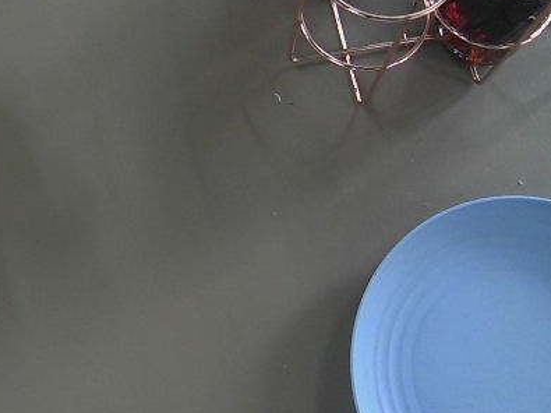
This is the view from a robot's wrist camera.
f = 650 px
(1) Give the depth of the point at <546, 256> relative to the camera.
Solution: 45.3 centimeters
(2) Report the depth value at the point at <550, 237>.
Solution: 45.0 centimeters
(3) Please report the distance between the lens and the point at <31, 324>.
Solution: 41.5 centimeters
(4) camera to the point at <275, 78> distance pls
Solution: 47.8 centimeters
